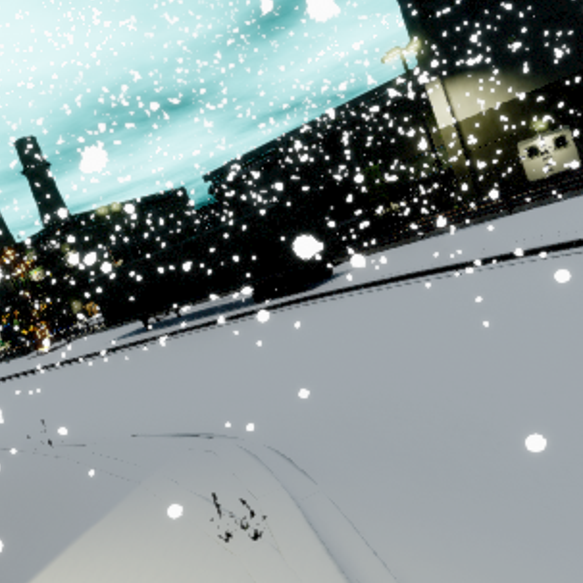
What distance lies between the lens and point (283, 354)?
15.3 m

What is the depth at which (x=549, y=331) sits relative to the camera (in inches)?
388

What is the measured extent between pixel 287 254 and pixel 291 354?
384 inches

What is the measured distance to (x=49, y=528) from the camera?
8.24 m

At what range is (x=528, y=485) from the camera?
5.76 m

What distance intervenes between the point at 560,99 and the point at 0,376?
37599 mm

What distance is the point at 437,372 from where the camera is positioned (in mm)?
9822

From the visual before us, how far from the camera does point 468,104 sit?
38.7m

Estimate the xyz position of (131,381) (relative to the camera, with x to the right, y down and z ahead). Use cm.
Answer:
(-520, 295, 1970)

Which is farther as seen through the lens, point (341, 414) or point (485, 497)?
point (341, 414)

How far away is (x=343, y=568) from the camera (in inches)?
209

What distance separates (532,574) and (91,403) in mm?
16072

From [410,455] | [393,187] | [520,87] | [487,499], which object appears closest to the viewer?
[487,499]

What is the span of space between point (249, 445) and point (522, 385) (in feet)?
13.0

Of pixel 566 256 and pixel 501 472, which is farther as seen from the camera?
pixel 566 256

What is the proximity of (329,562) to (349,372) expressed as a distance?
21.9ft

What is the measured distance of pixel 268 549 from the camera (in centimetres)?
562

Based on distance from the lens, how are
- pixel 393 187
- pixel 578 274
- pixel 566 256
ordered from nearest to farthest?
pixel 578 274 → pixel 566 256 → pixel 393 187

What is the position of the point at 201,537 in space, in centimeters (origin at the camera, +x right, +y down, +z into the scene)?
(-96, 259, 639)

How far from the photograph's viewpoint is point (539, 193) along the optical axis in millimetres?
27851

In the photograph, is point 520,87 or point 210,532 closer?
point 210,532

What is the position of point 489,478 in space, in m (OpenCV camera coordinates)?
(1.93, 1.84, 6.12)

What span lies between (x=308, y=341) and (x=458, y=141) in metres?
27.5
